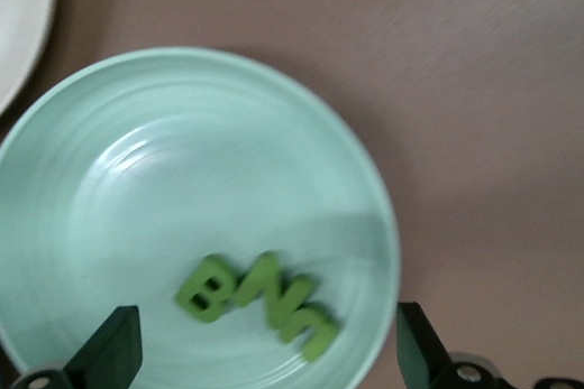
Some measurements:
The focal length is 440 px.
Prompt: Looking at this picture, how long is the green letter located at column 204, row 293?
(A) 136 mm
(B) 31 mm
(C) 15 mm
(D) 65 mm
Response: B

Prompt: Find the true width of the green letter located at column 204, row 293. Answer in millimeters.
Response: 21 mm

Prompt: What distance is the green letter located at column 204, row 293 from the camera at?
(A) 217 mm
(B) 452 mm
(C) 939 mm
Response: A

Prompt: Distance of the green plate from the lens?
(A) 216 mm
(B) 782 mm
(C) 510 mm
(D) 332 mm
Response: A

